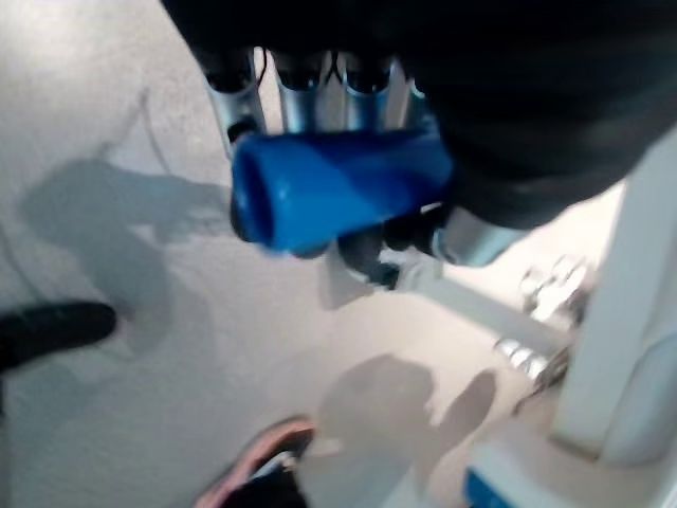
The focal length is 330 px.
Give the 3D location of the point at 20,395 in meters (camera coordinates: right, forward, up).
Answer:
(-0.425, 0.432, -0.161)

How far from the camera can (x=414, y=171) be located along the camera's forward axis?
132 millimetres

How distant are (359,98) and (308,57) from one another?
0.03 m

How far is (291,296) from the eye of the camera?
0.62 metres

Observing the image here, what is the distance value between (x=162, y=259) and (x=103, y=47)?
0.877 feet

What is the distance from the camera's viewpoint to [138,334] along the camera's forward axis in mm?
502

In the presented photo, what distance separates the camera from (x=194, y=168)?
18.80 inches

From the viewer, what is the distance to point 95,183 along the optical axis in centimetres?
42.7

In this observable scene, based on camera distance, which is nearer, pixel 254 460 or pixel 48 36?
pixel 48 36

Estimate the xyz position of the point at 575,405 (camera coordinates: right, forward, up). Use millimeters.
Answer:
(195, 281, -113)

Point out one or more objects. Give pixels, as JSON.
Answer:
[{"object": "blue grip", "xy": [339, 188]}]

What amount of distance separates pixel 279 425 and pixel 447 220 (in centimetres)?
70.7

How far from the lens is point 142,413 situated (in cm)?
53.6

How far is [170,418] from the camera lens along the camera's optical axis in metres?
0.57

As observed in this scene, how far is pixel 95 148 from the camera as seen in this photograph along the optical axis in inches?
16.39

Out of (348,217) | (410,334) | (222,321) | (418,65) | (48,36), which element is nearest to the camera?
(418,65)

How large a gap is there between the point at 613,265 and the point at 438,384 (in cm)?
82.6

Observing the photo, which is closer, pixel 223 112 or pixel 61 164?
pixel 223 112
